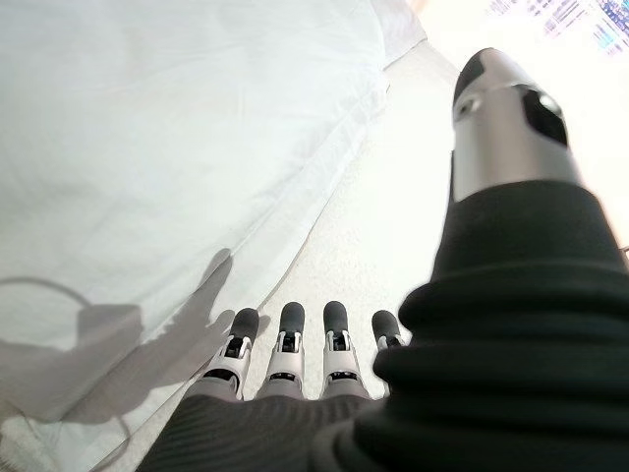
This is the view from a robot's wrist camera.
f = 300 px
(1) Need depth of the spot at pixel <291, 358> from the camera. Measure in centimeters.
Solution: 10.2
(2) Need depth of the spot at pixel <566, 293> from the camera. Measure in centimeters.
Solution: 4.4
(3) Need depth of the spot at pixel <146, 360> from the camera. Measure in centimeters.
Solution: 23.7
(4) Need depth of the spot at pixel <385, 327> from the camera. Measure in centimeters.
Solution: 11.8
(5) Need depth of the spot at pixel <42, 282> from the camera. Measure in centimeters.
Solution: 19.9
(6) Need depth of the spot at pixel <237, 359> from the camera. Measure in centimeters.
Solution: 9.8
